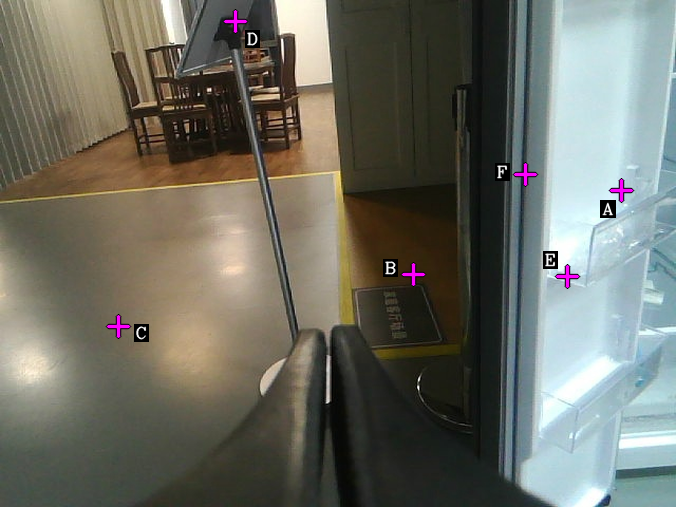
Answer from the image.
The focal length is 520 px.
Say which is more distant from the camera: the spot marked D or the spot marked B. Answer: the spot marked B
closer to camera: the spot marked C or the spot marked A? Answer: the spot marked A
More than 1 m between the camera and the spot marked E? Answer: no
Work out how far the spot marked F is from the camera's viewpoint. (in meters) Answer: 0.66 m
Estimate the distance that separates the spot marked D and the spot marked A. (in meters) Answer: 0.93 m
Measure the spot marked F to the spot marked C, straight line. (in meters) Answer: 1.88 m
